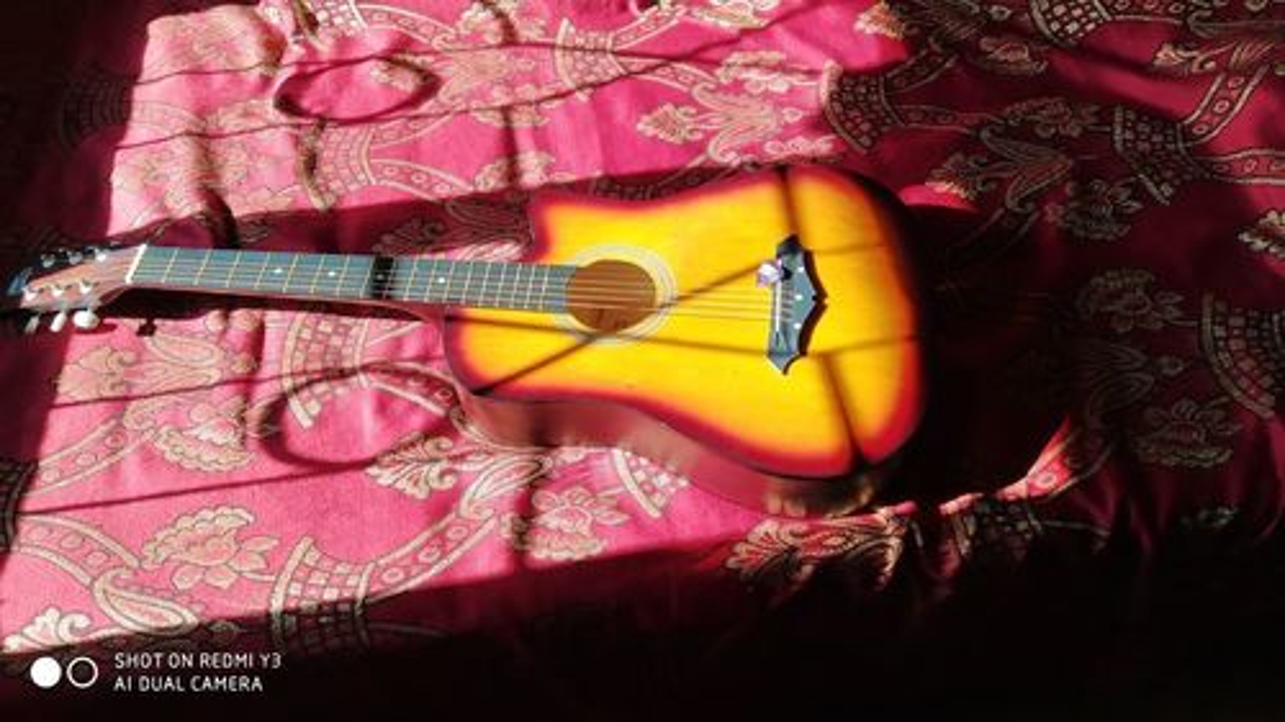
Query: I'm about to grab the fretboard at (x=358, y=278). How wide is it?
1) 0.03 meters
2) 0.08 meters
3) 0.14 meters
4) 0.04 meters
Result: 4
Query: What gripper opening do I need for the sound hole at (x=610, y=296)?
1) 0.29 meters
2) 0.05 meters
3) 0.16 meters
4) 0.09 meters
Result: 4
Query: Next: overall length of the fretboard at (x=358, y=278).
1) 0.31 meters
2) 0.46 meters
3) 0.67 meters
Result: 2
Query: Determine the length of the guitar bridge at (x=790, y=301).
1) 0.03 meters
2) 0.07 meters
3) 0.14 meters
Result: 3
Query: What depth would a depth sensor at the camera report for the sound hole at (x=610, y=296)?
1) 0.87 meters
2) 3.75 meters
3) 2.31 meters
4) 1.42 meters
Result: 4
